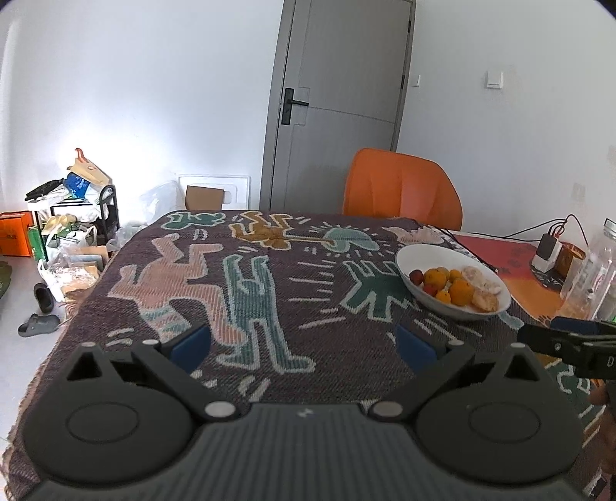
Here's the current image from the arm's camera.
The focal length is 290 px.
Query: Do you think point (496, 183) or point (180, 268) is closer to the camera?
A) point (496, 183)
B) point (180, 268)
Result: B
Query: For my depth test, please say which of point (357, 112) and point (298, 361) is the farther object.
A) point (298, 361)
B) point (357, 112)
Result: B
Query: point (270, 203) or point (267, 72) nearer to camera
A) point (267, 72)
B) point (270, 203)
Result: A
Query: Tell me the distance from the viewpoint to point (265, 135).
A) 0.90 m
B) 0.27 m
C) 1.63 m
D) 0.49 m
Result: C
Query: How far from point (267, 72) is point (496, 183)?
A) 0.72 m
B) 1.38 m
C) 0.19 m
D) 0.37 m
Result: B
Query: how far is it point (265, 135) to point (357, 112)
A) 0.61 m
B) 0.35 m
C) 0.20 m
D) 0.11 m
Result: A
